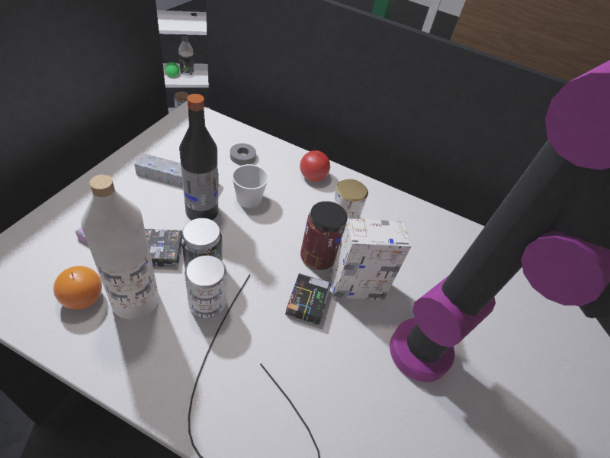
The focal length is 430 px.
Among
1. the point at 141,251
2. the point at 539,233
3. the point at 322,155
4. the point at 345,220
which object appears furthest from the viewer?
the point at 322,155

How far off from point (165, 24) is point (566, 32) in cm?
154.2

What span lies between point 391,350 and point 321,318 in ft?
0.486

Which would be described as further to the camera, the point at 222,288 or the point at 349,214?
the point at 349,214

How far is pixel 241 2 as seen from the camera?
3.774ft

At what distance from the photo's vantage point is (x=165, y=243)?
903 millimetres

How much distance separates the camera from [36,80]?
92.2cm

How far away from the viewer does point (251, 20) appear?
3.845ft

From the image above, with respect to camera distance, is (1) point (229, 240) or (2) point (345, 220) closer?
(2) point (345, 220)

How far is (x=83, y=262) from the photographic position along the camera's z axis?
87.6cm

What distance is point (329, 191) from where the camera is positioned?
1.117m

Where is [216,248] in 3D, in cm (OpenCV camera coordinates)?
(-16.8, 3.7, 81.8)

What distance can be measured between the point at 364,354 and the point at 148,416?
1.305 ft

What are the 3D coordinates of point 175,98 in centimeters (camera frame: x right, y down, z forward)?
(-66.6, -67.0, 221.1)

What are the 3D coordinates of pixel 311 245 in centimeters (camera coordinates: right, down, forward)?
(1.3, 3.4, 89.1)

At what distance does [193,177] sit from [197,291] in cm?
25.4

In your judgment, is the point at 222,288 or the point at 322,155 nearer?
the point at 222,288

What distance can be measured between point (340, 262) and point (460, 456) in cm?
39.3

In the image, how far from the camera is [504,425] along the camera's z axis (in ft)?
2.539

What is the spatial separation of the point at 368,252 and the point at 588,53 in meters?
1.114

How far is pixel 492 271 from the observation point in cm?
58.3

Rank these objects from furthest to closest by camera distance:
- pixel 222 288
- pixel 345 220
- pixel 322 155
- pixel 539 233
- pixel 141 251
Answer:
1. pixel 322 155
2. pixel 345 220
3. pixel 222 288
4. pixel 141 251
5. pixel 539 233

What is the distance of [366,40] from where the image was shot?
1065mm
